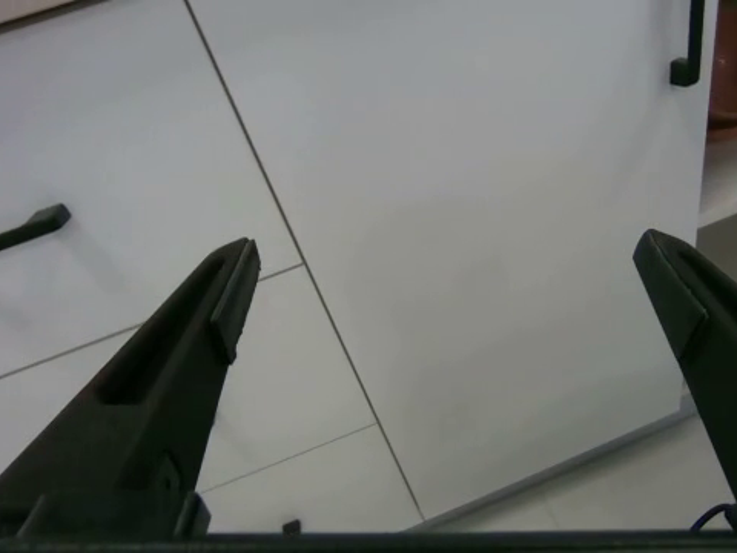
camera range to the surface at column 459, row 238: 45 centimetres
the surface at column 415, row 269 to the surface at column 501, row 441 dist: 28 centimetres
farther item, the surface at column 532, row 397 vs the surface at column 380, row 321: The surface at column 532, row 397
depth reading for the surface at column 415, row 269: 46 centimetres
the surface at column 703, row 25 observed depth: 40 centimetres
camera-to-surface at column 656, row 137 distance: 44 centimetres
